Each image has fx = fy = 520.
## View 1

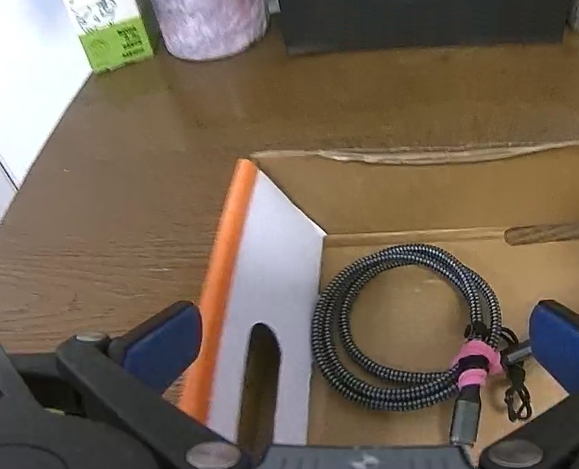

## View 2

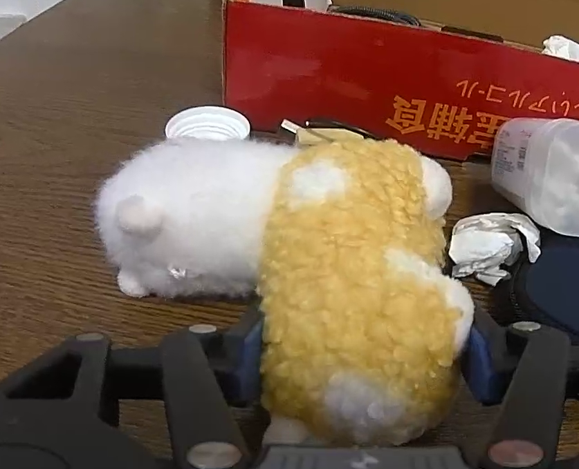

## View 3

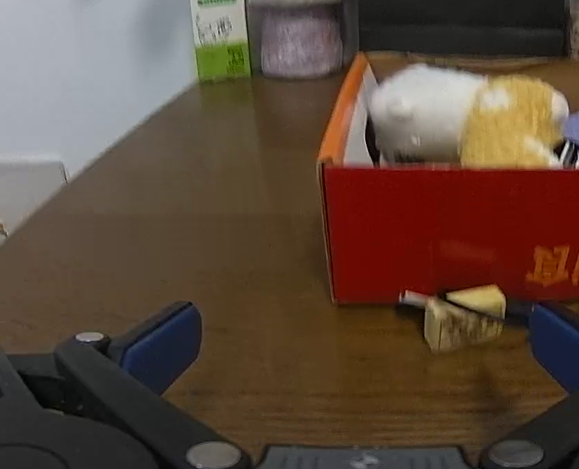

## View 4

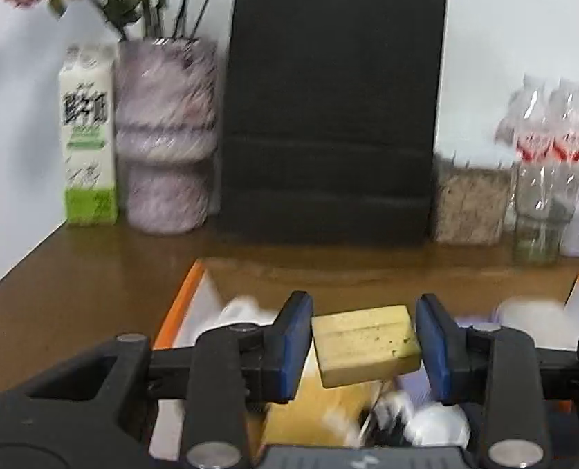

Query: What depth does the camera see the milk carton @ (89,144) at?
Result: around 63 cm
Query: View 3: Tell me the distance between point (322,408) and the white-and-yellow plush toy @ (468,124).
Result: around 17 cm
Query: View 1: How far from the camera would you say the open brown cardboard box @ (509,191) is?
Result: around 25 cm
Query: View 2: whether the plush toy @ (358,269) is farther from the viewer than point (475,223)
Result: no
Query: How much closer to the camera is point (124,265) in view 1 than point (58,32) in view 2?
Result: 6 cm
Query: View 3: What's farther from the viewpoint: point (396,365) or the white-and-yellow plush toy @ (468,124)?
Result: the white-and-yellow plush toy @ (468,124)
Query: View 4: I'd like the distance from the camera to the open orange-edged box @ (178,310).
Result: around 34 cm
